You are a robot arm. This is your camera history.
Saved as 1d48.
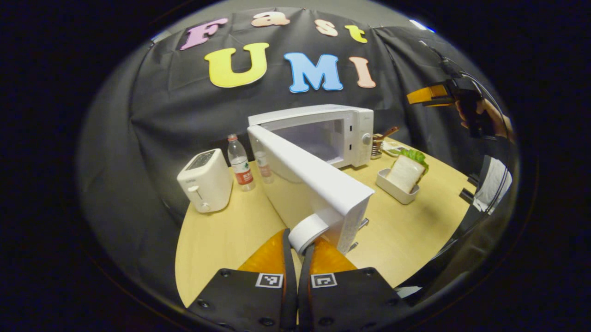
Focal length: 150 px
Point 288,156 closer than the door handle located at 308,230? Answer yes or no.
No.
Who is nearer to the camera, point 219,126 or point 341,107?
Point 341,107.
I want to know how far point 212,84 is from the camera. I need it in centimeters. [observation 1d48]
53.6 centimeters.
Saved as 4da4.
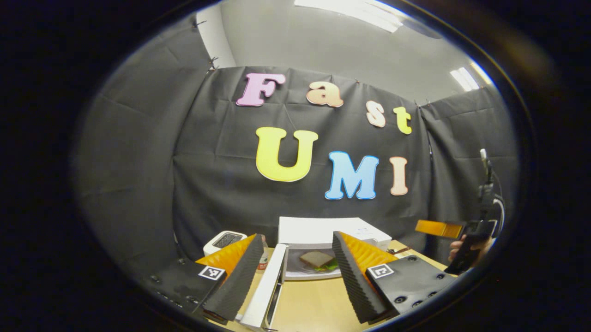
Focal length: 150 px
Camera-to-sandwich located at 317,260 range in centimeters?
56.7 centimeters.
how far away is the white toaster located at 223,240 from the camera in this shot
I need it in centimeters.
50.1 centimeters.
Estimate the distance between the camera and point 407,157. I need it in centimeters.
94.3 centimeters.
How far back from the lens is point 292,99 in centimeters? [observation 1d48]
74.7 centimeters.
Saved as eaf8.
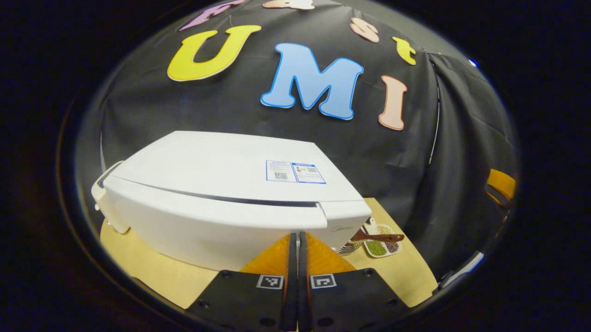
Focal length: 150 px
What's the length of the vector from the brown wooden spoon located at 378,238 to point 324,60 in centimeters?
66.8 centimeters.
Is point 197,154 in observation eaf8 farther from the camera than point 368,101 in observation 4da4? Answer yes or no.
No.
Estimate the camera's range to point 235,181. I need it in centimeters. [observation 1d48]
62.6 centimeters.
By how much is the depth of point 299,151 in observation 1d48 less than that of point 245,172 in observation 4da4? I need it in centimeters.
59.3 centimeters.
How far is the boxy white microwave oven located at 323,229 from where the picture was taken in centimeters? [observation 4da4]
55.6 centimeters.
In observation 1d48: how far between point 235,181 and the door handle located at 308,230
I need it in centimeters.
58.6 centimeters.
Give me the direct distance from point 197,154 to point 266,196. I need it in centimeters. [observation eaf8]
16.4 centimeters.
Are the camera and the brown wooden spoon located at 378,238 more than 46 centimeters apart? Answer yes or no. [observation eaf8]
No.
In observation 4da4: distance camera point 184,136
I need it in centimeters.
70.7 centimeters.
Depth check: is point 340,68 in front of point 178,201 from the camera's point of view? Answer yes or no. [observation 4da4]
No.
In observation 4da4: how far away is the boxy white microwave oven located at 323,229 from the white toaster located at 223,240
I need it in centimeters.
42.7 centimeters.
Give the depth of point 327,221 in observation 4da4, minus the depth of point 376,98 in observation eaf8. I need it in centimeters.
15.0 centimeters.
